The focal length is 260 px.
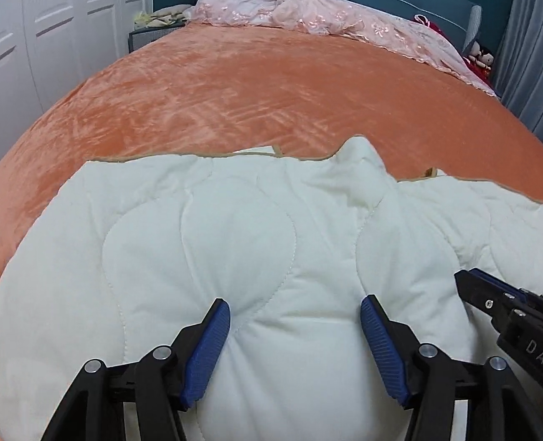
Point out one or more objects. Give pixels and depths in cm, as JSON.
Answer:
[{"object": "orange velvet bedspread", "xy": [252, 88], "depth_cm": 38.9}, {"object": "crumpled pink embroidered quilt", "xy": [315, 17], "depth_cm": 89.8}]

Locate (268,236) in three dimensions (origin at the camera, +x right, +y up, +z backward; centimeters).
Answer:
(-0.2, -0.8, -13.2)

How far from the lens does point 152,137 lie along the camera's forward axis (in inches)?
10.95

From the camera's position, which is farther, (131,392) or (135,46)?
(135,46)

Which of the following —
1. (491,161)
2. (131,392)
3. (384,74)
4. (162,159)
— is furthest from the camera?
(384,74)

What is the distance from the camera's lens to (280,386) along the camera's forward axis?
8.8 cm

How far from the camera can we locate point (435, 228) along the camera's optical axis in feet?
0.530

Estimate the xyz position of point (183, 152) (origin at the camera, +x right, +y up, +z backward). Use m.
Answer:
(-0.095, 0.073, -0.261)

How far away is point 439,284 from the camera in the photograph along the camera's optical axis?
0.121m

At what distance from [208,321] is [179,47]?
795 mm

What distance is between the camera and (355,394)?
8.4 cm

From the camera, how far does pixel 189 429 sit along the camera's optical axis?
0.073 meters

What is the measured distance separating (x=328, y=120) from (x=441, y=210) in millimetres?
214

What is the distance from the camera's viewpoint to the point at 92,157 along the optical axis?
9.73 inches

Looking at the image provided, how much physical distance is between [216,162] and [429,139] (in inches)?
13.75

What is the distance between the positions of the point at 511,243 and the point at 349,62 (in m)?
0.637

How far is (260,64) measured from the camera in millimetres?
493

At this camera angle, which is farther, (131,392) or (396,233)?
(396,233)
